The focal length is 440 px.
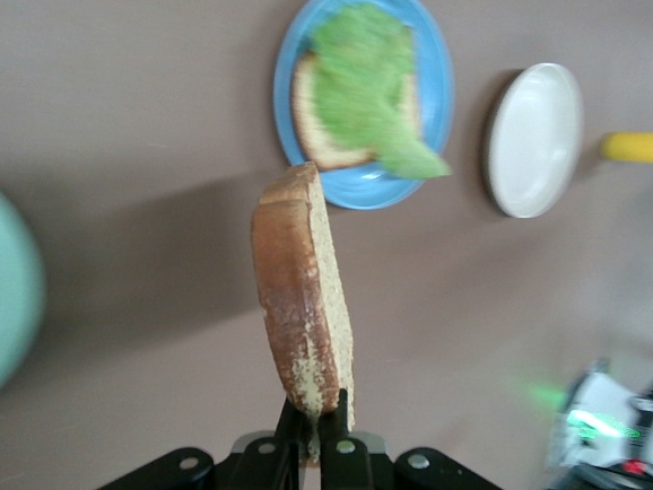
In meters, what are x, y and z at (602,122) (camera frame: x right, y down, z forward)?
(0.453, -0.201, 0.695)

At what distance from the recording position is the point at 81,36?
0.947ft

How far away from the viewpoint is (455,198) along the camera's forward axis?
535 mm

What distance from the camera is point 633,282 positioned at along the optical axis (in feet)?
3.121

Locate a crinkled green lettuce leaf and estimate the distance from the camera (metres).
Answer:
[368,81], 0.385 metres

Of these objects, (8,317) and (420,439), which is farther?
(420,439)

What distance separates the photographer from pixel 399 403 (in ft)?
1.865

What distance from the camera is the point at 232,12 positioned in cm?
33.7

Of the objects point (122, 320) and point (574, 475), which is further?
point (574, 475)

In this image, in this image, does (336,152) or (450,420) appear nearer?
(336,152)

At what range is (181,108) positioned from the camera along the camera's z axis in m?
0.333

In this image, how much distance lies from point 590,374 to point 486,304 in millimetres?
500

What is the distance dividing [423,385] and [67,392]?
42.2 cm

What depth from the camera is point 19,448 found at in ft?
1.068

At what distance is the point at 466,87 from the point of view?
49.8cm

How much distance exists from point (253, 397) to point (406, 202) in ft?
0.859

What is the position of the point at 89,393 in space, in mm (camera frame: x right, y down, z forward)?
(-183, 115, 344)

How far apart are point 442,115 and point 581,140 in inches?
13.88
